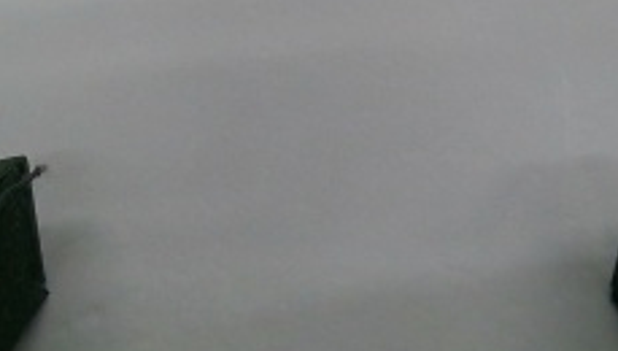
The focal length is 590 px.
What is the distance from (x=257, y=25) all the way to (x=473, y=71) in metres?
0.043

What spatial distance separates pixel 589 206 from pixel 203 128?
0.229ft

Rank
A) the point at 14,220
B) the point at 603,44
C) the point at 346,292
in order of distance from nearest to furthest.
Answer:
the point at 14,220 < the point at 346,292 < the point at 603,44

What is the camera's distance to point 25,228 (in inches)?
3.07

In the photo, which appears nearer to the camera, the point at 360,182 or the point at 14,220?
the point at 14,220

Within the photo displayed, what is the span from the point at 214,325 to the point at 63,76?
57 mm

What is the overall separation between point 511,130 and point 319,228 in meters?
0.040

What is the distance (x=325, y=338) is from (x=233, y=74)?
0.053 meters

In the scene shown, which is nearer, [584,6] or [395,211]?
[395,211]

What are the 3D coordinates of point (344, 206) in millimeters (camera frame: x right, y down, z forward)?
(6, 5, 103)

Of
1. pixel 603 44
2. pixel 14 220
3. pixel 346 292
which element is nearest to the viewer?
pixel 14 220

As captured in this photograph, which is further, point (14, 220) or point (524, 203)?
point (524, 203)

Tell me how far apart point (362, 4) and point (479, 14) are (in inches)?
0.94

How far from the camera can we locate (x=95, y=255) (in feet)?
0.318

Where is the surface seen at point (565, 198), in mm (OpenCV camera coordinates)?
(44, 4, 105)

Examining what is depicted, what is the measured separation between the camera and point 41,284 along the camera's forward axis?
87 mm

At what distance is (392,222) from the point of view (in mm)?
102

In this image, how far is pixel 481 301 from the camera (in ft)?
0.319

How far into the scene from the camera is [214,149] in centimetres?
10.6

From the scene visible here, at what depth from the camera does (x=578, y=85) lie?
0.378ft

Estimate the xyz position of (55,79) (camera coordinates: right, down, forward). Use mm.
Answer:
(-50, -19, 111)

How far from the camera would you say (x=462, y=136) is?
0.359 ft

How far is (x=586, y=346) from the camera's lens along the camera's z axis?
0.310 feet
